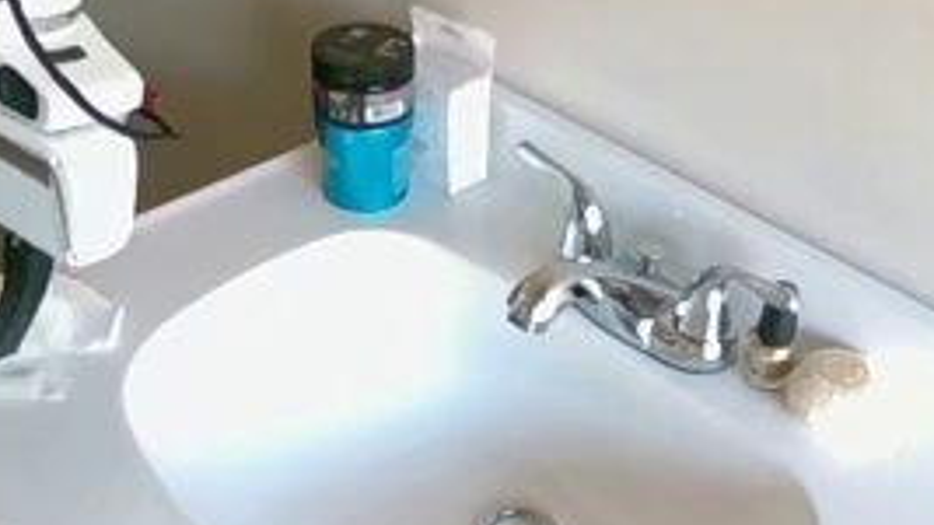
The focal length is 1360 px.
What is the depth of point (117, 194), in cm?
72.6
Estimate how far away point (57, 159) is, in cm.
69.9
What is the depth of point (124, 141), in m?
0.725
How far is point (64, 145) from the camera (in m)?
0.697
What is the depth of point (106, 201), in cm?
72.1
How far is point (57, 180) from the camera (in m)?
0.712
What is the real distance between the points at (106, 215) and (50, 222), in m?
0.031
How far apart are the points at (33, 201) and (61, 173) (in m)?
0.040
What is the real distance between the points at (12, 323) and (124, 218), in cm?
10.8
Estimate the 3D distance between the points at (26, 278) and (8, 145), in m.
0.081
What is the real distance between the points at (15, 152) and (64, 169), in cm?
5.0
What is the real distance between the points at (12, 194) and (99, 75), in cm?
8.6
